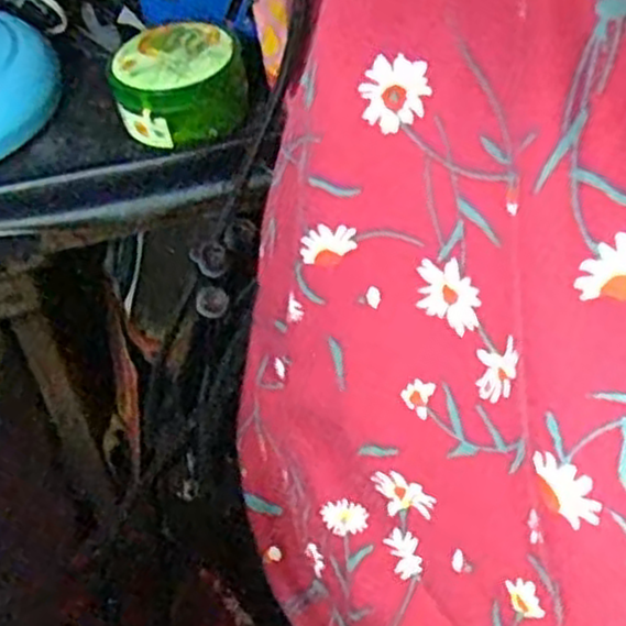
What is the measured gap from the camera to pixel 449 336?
22.5 centimetres

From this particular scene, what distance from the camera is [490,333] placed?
0.212m

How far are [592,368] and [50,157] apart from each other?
0.590 metres

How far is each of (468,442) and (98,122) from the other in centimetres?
56.5

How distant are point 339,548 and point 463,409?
0.076m

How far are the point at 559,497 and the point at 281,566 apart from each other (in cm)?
14.6

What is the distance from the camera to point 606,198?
0.171 meters

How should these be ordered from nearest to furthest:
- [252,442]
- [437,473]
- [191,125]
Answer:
1. [437,473]
2. [252,442]
3. [191,125]

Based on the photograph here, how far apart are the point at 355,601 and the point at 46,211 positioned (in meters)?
0.477

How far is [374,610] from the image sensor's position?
263mm

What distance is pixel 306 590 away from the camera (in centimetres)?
29.2

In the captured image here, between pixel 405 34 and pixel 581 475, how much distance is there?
0.114 meters

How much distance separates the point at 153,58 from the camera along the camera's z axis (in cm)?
65.0

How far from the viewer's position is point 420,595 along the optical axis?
252 millimetres

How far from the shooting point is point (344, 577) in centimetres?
27.0

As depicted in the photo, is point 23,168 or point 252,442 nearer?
point 252,442

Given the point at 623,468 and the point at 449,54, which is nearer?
the point at 623,468

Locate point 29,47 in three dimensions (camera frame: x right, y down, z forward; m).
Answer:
(-0.241, -0.225, 0.727)

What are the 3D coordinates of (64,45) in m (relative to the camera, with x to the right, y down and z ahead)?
(-0.238, -0.255, 0.818)

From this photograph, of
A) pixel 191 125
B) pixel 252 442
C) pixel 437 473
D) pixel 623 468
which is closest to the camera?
pixel 623 468

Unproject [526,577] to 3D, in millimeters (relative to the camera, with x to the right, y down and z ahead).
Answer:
(53, 66, 208)

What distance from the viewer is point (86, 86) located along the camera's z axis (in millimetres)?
728

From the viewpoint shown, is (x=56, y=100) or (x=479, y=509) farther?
(x=56, y=100)
